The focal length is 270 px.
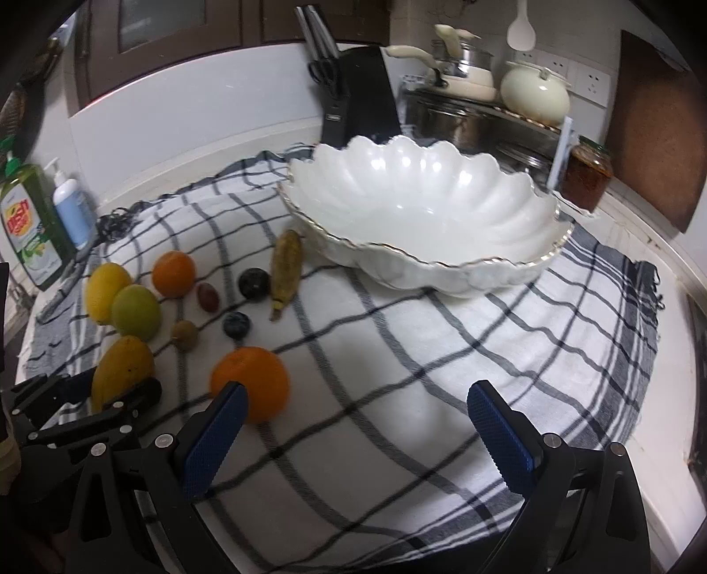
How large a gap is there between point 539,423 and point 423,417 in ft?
0.289

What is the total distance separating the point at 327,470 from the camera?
0.428 feet

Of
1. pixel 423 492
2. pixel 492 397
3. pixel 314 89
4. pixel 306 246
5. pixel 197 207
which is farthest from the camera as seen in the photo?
pixel 314 89

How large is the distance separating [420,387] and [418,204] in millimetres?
235

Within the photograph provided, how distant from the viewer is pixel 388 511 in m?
0.116

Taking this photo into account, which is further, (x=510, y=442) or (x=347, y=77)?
(x=347, y=77)

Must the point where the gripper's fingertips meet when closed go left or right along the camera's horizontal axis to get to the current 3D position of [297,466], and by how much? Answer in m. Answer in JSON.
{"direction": "left", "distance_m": 0.035}

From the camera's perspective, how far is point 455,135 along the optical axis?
1.610 ft

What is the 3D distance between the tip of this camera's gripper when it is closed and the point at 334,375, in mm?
46

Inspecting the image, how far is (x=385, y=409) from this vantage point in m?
0.156

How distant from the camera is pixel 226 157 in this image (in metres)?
0.434

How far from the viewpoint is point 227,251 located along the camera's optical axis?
0.853 ft

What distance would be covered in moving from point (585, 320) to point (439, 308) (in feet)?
0.525

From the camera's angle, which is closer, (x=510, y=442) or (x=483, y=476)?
(x=510, y=442)

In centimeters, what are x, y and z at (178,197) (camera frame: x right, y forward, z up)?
(-28.8, 34.4, 17.1)

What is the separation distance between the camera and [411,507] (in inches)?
4.64

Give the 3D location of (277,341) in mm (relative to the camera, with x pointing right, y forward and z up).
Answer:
(-58, 188, -27)

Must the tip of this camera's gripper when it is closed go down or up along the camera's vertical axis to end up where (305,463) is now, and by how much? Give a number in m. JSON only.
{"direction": "down", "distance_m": 0.053}

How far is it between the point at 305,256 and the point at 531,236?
0.230 metres

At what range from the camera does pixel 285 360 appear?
0.178 m

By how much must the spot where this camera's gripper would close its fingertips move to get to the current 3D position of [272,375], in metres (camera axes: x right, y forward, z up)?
(-0.046, 0.008, -0.002)

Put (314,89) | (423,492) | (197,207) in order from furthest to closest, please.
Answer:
(314,89), (197,207), (423,492)

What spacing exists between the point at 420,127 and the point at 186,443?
0.692 m

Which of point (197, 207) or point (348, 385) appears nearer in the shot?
point (348, 385)

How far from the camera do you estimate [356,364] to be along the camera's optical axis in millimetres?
177

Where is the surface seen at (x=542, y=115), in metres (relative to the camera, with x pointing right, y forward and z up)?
(0.366, 0.347, 0.374)

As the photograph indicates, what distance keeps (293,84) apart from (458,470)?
2.130ft
